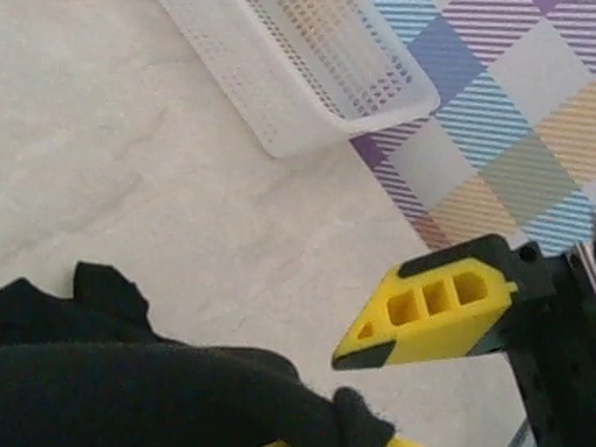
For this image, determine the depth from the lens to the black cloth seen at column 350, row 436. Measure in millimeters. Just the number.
79
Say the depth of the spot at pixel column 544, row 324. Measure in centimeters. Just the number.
22.3
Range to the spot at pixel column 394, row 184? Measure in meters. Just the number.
0.853
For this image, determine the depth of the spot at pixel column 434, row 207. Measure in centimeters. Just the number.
82.8
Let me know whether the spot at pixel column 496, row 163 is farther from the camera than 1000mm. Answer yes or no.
No.
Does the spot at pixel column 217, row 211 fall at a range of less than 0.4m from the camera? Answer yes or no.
No.
